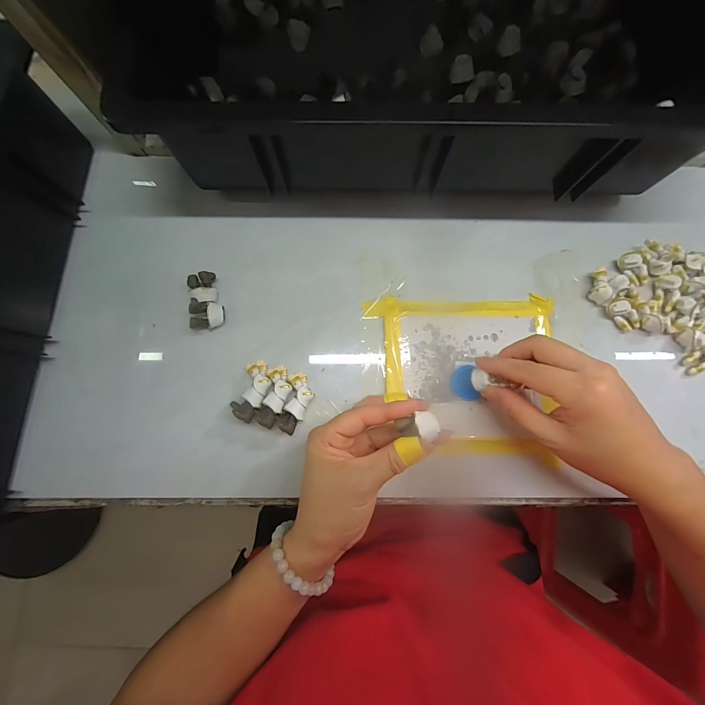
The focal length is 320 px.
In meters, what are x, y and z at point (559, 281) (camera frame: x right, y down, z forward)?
(0.195, -0.067, 0.297)

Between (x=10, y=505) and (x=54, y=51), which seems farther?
(x=10, y=505)

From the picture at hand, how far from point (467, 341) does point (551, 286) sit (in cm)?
9.9

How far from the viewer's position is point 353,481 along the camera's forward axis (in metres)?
0.206

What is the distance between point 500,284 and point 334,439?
8.22 inches

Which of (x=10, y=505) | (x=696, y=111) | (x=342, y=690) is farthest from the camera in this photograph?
(x=10, y=505)

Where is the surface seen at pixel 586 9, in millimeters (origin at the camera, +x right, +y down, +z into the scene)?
(226, -331, 304)

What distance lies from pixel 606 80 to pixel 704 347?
25.7 cm

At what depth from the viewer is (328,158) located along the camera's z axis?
27.7cm

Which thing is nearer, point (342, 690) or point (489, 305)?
point (342, 690)

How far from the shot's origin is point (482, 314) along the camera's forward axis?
28.7 centimetres

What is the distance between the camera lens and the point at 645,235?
0.309 meters

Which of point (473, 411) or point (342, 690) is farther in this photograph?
point (473, 411)

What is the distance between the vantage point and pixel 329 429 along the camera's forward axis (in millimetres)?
223

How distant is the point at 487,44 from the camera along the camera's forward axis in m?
0.298

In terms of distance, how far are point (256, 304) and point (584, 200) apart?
33.5cm

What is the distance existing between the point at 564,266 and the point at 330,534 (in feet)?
1.009

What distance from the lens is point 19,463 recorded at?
10.67 inches

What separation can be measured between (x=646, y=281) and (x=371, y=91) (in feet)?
0.999

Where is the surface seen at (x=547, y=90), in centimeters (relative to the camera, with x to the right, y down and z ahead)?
(17.8, -24.0, 28.9)

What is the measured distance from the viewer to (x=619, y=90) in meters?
0.293

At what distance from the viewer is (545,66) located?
0.292 metres

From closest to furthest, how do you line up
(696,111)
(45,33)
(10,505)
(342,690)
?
(342,690)
(45,33)
(696,111)
(10,505)
